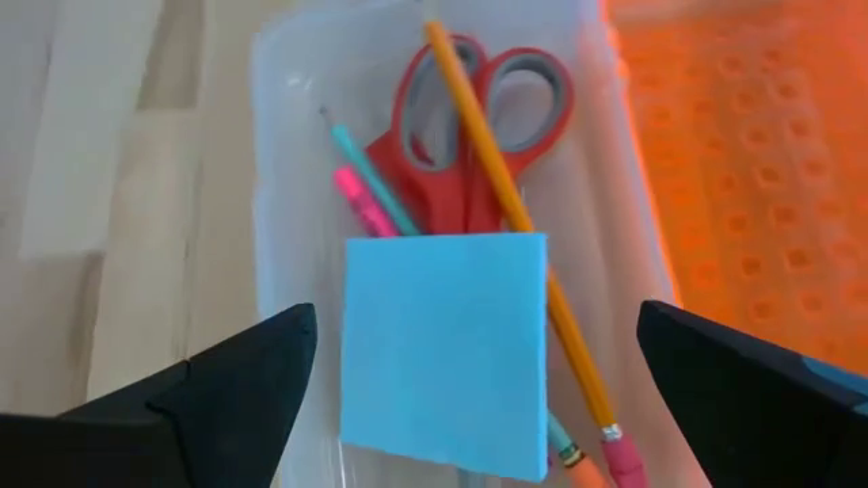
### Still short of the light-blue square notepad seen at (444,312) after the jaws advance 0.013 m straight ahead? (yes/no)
yes

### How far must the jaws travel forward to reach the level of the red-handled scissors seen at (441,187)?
0.074 m

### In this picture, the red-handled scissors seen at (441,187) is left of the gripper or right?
left

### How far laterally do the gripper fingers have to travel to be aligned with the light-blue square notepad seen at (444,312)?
left by 0.010 m

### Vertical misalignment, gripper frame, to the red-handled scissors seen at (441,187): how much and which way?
up by 0.016 m

